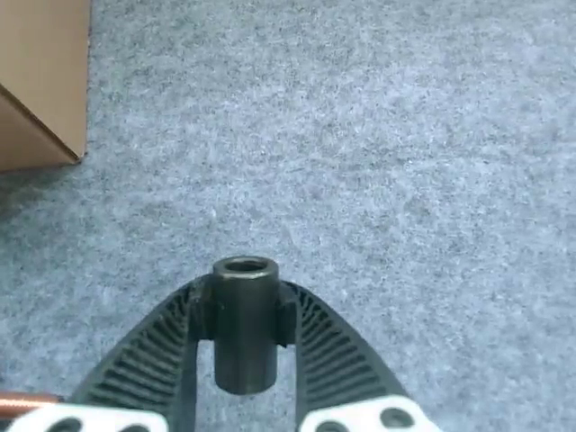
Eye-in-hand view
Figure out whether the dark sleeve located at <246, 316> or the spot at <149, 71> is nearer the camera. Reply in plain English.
It's the dark sleeve located at <246, 316>.
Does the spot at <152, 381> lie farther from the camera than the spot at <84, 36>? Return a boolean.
false
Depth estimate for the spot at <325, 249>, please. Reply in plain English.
About 16.7cm from the camera.
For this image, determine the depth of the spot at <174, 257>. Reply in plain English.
About 16.9cm.
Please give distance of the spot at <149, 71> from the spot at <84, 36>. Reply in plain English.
Somewhere around 3.7cm.
